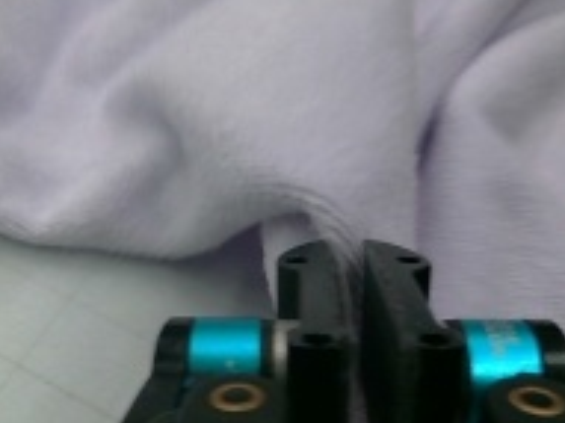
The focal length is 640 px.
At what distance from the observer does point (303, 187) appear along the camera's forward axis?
12.1 cm

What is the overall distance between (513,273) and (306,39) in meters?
0.071

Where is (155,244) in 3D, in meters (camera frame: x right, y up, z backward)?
(-0.031, -0.008, -0.157)

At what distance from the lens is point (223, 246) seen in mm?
165

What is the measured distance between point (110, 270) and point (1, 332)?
29 mm

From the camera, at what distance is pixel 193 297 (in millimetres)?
155

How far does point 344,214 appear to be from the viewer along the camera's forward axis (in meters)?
0.120

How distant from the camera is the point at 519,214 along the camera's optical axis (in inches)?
5.64

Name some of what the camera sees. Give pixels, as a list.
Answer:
- towel [146,90]

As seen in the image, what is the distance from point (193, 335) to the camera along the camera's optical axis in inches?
3.33

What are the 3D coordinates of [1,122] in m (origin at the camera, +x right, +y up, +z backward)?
(-0.072, 0.022, -0.166)

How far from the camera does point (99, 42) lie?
0.592ft

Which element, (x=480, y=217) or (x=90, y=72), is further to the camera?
(x=90, y=72)

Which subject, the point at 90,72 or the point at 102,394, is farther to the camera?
the point at 90,72

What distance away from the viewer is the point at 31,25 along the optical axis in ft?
0.584

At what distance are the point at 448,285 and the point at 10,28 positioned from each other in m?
0.130

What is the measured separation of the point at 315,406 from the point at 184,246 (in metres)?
0.083

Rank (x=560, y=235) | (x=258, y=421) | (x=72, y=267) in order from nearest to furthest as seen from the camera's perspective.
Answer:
1. (x=258, y=421)
2. (x=560, y=235)
3. (x=72, y=267)
